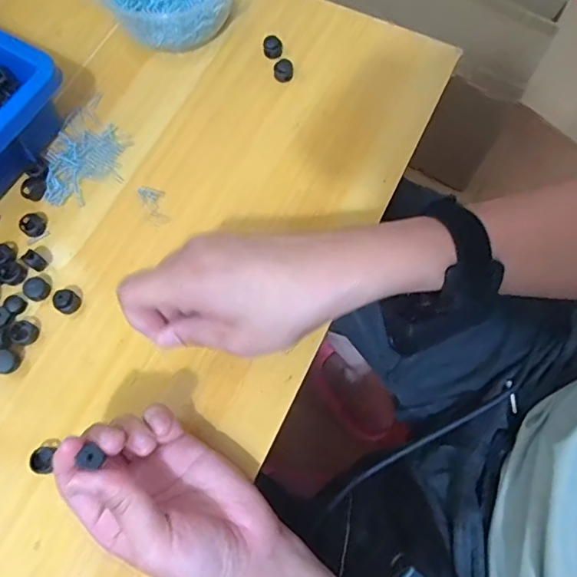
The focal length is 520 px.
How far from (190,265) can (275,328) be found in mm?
58

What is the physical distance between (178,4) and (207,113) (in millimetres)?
101

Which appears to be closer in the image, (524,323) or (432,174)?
(524,323)

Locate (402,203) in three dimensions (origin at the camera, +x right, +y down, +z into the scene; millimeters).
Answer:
(95, -71, 431)

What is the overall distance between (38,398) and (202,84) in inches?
11.51

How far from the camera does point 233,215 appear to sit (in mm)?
408

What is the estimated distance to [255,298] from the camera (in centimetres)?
28.0

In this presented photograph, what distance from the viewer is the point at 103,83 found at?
458 mm

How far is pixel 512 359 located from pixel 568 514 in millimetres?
137

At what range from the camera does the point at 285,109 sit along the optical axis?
448mm

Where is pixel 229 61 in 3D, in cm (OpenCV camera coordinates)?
(-5.3, -20.5, 46.7)

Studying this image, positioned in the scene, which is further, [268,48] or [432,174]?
[432,174]

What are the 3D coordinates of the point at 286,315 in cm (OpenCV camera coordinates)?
(-0.1, 1.5, 28.5)

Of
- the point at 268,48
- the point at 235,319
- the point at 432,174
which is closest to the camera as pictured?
the point at 235,319

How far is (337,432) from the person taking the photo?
823 mm

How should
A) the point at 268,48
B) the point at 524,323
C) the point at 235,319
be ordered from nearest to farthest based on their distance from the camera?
the point at 235,319
the point at 524,323
the point at 268,48

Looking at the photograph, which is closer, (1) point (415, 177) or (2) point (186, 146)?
(2) point (186, 146)

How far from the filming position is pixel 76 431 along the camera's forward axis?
351 millimetres

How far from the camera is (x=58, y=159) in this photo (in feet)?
1.395

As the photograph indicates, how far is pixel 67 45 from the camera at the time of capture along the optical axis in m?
0.476

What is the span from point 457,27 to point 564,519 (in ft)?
2.098

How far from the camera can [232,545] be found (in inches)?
11.18

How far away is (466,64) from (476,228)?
555 millimetres
